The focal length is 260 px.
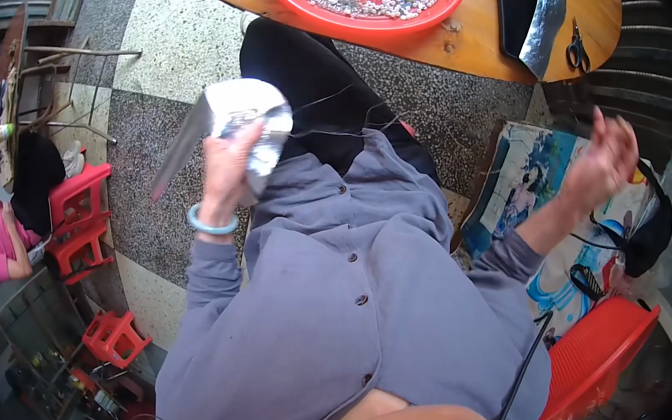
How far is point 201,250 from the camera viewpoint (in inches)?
12.15

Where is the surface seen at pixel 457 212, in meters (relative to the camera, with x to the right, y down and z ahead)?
(0.536, 0.014, 1.034)

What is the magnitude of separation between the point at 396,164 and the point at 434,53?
0.156m

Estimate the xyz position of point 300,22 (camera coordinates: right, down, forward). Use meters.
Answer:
(-0.036, -0.201, 0.218)

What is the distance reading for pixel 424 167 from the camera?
14.69 inches

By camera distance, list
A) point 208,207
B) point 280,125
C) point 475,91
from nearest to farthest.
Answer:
point 208,207, point 280,125, point 475,91

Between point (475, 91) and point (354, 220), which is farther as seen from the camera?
point (475, 91)

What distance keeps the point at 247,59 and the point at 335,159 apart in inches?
8.67

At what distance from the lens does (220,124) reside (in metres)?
0.283

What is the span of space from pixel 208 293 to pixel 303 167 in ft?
0.779

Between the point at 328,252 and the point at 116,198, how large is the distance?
1575mm

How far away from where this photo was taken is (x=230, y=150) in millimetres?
282

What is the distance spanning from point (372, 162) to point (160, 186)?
0.346m

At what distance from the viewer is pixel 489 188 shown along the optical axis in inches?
33.76

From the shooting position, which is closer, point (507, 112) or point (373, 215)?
point (373, 215)

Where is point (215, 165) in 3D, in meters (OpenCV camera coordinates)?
(-0.144, -0.054, 0.278)

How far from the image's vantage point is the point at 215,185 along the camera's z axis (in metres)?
0.281

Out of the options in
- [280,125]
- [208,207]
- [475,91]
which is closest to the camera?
[208,207]

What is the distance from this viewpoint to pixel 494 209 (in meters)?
0.790

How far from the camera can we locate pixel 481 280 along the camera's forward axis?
1.059 ft

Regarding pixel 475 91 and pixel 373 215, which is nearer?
pixel 373 215

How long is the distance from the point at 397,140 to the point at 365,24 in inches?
7.36

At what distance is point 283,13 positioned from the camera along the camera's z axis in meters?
0.210
